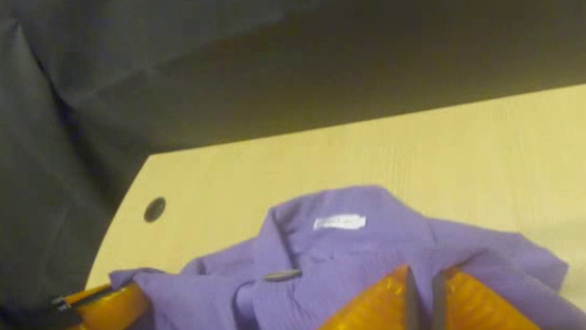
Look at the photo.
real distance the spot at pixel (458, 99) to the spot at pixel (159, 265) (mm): 474
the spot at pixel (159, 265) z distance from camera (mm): 447
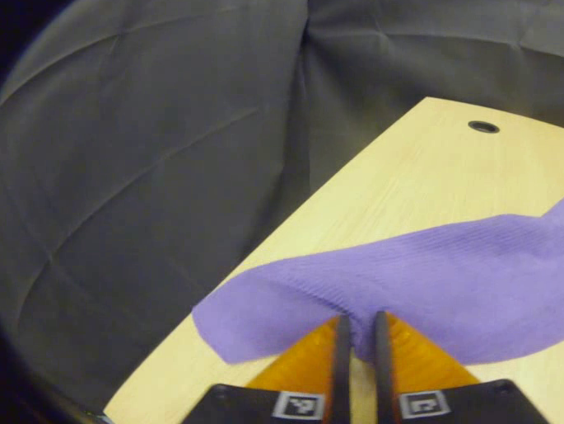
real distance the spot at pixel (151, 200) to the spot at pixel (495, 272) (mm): 653
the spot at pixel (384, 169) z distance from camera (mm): 275
